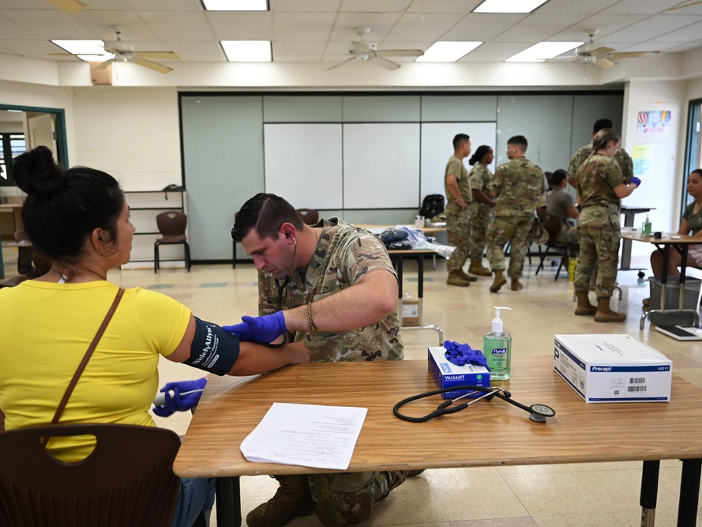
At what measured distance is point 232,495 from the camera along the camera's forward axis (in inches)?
47.3

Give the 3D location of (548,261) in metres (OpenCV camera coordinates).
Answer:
(2.96, -0.04, 8.11)

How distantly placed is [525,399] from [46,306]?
3.79ft

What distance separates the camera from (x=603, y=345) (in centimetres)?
153

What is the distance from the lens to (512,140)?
19.7ft

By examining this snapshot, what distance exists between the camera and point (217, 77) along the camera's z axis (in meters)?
7.27

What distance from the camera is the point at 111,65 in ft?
23.2

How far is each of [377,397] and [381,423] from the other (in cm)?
15

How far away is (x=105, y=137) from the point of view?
756 cm

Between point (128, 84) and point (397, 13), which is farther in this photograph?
point (128, 84)

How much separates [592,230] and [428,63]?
3.87 m

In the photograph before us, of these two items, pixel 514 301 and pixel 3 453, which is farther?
pixel 514 301

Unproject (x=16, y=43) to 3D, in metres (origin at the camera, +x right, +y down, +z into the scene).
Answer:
(-3.71, -2.45, 5.99)

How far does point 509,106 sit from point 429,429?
7.63m

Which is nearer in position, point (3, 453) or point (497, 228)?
point (3, 453)

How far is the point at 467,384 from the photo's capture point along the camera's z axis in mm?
1431

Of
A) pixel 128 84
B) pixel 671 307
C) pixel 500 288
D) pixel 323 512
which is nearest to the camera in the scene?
pixel 323 512

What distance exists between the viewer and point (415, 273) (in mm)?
7265

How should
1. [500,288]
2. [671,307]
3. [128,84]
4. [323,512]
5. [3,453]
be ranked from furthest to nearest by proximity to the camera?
1. [128,84]
2. [500,288]
3. [671,307]
4. [323,512]
5. [3,453]

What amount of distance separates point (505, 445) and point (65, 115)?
7908 millimetres

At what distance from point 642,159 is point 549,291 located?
3078mm

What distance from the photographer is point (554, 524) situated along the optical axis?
1962mm

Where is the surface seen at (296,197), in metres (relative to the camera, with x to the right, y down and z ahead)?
(-0.80, -0.97, 7.96)
